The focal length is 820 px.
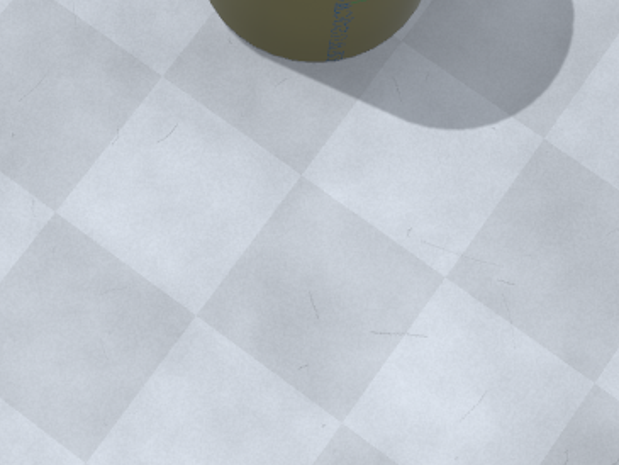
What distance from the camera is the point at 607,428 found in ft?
0.794

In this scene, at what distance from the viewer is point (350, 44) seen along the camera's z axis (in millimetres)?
248

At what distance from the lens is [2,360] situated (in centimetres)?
23.9

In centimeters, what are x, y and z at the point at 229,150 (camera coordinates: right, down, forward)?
(-2.5, -2.5, 25.5)

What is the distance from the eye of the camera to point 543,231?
0.253 m

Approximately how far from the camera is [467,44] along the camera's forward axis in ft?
0.869

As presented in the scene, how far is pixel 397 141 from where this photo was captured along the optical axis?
0.257 metres

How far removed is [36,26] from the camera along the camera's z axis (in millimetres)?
260

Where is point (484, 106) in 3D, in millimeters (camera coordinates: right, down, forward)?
(54, -39, 261)

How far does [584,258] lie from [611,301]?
0.015m

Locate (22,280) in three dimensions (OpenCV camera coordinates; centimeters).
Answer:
(-8.7, 1.5, 24.4)

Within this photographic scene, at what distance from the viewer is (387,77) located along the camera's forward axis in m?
0.261

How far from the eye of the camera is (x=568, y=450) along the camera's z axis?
9.46 inches
